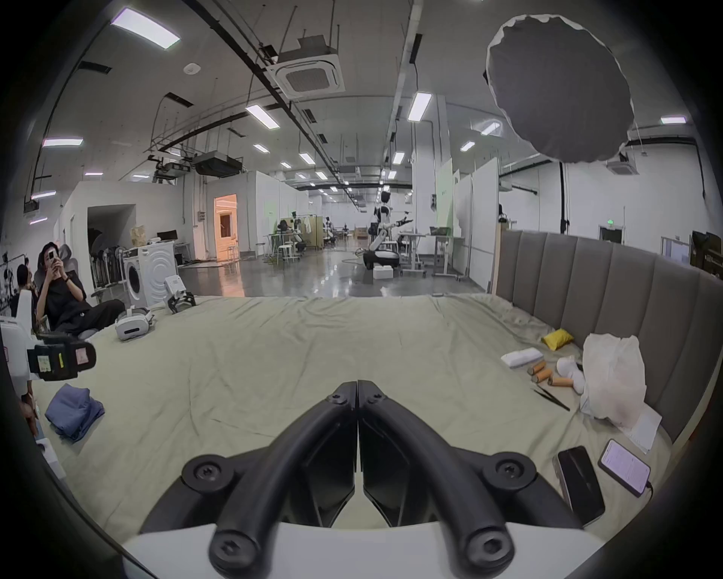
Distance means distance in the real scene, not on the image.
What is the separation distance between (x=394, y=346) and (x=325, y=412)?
54.6 cm

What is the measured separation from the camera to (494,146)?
556.1 cm

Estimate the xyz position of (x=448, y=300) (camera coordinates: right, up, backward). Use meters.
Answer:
(0.411, -0.050, -0.962)

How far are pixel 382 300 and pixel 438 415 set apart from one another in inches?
26.68

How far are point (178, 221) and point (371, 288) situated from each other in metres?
7.29

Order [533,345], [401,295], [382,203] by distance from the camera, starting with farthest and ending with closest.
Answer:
[382,203] > [401,295] > [533,345]

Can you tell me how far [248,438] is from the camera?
0.912 ft

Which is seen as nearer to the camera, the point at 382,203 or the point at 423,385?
the point at 423,385

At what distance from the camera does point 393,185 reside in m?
6.52

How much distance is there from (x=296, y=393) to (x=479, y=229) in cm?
317.9

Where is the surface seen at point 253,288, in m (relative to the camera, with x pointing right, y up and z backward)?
(-1.803, 0.033, -3.280)

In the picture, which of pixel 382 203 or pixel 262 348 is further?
pixel 382 203

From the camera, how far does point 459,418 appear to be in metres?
0.33

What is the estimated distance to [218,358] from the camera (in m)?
0.49

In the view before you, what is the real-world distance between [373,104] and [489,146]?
13.976 feet

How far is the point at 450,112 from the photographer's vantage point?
467.5 centimetres

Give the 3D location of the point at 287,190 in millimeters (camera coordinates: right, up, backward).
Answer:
(-2668, 3566, -6864)

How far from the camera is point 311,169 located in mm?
6790

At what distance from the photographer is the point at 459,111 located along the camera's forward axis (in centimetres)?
463.4

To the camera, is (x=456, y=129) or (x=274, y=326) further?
(x=456, y=129)

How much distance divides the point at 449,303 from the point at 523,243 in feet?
1.46

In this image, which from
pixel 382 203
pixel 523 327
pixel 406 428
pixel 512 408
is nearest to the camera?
pixel 406 428

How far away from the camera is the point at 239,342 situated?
0.60m
